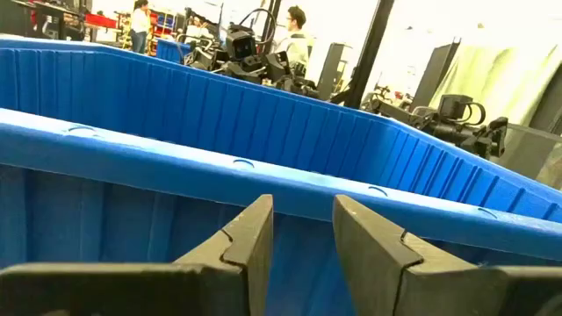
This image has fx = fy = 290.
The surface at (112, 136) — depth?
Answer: roughly 13.1 cm
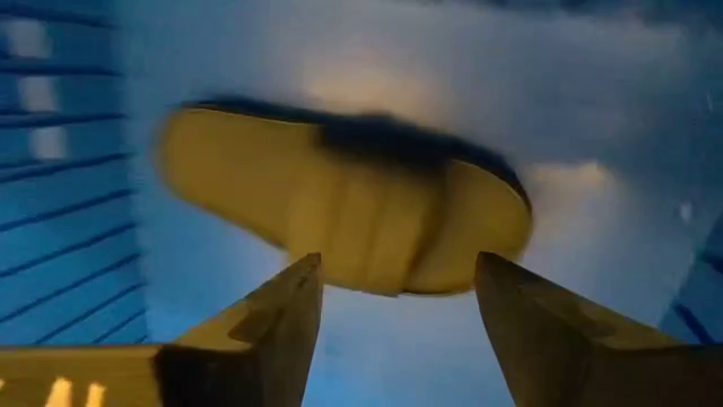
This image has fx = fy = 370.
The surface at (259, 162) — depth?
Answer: roughly 22.0 cm
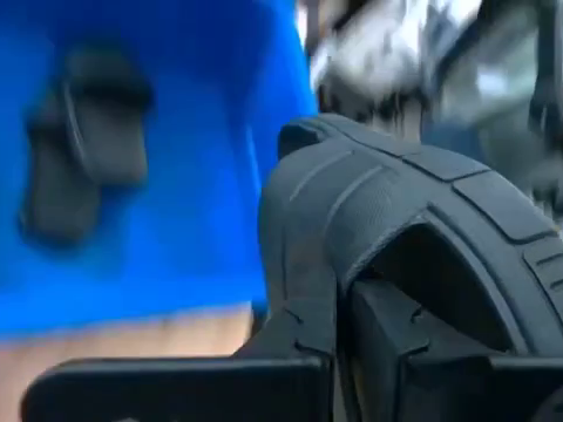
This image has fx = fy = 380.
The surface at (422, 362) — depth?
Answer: roughly 5.3 cm
